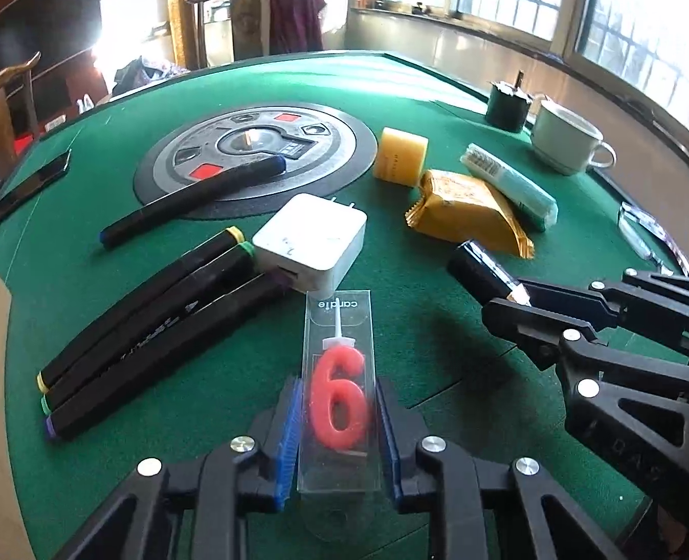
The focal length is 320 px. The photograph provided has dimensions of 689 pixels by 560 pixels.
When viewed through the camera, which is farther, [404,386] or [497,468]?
[404,386]

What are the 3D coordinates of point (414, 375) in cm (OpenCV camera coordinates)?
(3.2, 4.3, 13.7)

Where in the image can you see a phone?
[34, 186]

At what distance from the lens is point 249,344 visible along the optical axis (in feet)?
0.46

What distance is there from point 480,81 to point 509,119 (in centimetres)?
106.6

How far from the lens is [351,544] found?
8.8cm

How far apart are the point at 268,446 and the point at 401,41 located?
1922mm

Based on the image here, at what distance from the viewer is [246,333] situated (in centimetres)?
14.4

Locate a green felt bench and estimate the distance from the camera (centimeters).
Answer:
[218, 99], 36.5 centimeters

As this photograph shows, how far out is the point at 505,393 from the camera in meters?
0.13

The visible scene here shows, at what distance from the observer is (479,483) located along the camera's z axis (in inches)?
2.45

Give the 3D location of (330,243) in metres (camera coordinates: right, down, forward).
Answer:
(-0.007, -0.018, 0.153)

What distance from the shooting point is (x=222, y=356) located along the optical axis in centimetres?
13.5

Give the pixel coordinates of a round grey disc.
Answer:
(259, 153)

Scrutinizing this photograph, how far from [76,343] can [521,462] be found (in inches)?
7.59

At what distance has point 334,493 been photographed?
97mm

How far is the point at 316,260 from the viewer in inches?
5.71

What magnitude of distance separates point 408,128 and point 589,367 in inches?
11.87

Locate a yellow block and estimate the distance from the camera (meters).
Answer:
[400, 156], 0.204 meters

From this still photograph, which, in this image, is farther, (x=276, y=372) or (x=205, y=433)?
(x=276, y=372)

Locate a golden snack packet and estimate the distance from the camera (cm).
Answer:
(468, 214), 17.2 cm

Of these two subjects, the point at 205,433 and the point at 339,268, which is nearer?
the point at 205,433

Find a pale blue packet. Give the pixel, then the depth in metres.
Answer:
(511, 186), 0.185 metres
